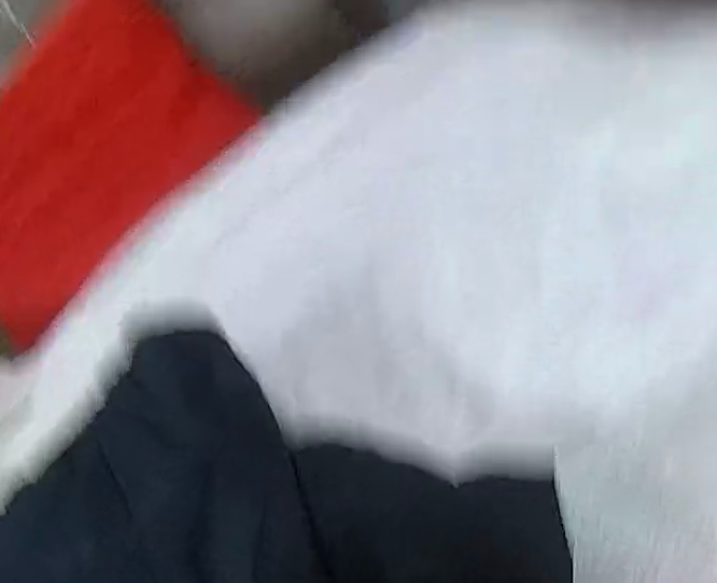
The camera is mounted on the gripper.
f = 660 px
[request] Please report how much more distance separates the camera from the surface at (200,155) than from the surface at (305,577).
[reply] 21 inches
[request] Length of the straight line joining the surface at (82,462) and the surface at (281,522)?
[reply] 5 inches
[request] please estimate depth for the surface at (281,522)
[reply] 7 inches
